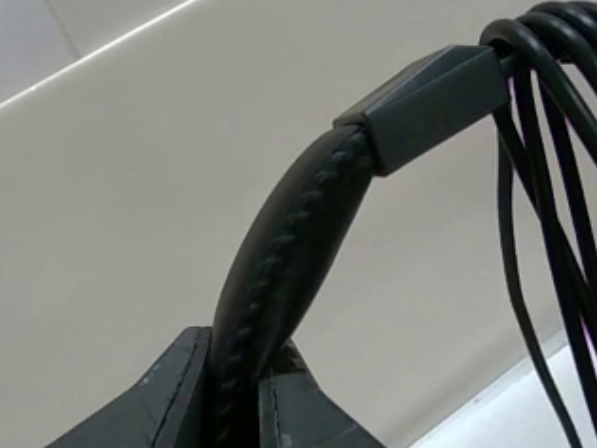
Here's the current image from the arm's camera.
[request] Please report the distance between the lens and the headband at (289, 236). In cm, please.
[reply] ~11.4 centimetres
